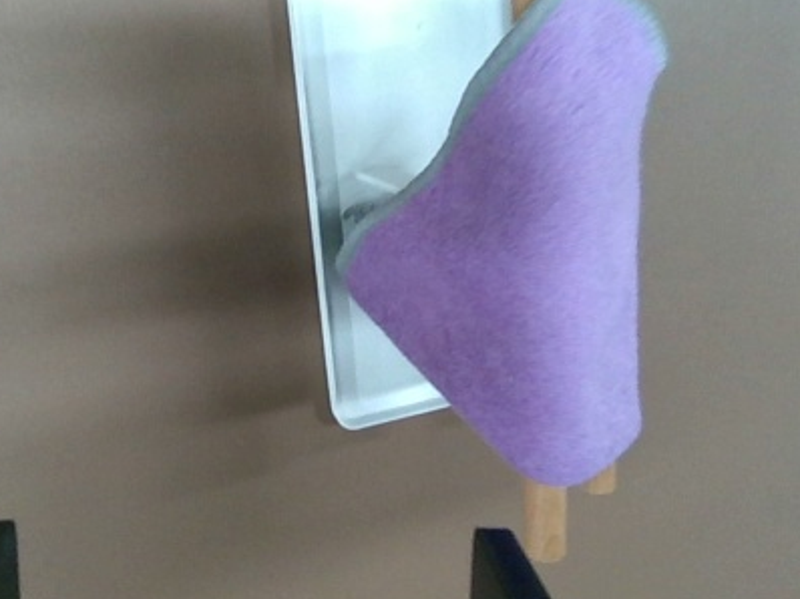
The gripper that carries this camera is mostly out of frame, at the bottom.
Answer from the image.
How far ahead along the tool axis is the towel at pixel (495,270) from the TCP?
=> 80 millimeters
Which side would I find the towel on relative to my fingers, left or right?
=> right
